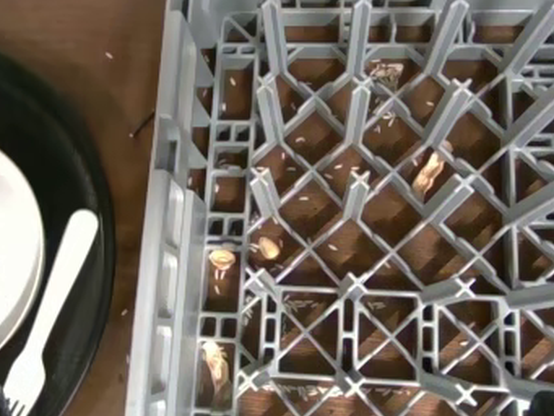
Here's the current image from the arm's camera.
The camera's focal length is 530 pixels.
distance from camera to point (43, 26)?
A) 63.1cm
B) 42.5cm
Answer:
B)
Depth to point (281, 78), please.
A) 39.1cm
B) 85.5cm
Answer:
A)
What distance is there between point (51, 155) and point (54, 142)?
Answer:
1.0cm
